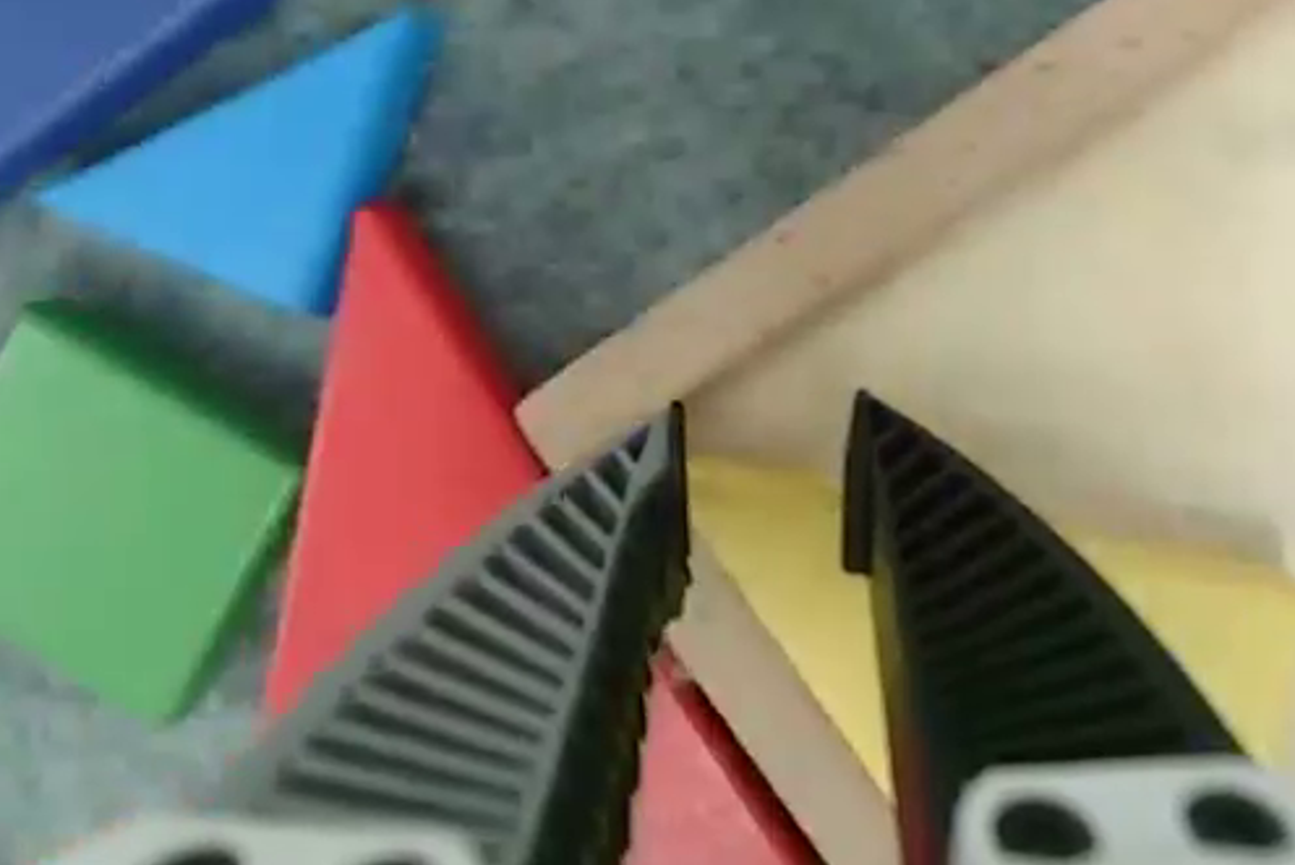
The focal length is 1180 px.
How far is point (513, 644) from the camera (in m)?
0.089
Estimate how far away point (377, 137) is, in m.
0.124
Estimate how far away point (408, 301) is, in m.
0.124
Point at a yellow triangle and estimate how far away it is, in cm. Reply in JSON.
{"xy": [1207, 623], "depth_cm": 12.3}
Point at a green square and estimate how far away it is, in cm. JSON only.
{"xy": [110, 505], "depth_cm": 12.8}
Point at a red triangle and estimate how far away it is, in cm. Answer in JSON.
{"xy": [400, 427], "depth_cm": 12.6}
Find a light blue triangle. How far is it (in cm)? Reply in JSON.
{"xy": [270, 179], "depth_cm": 12.4}
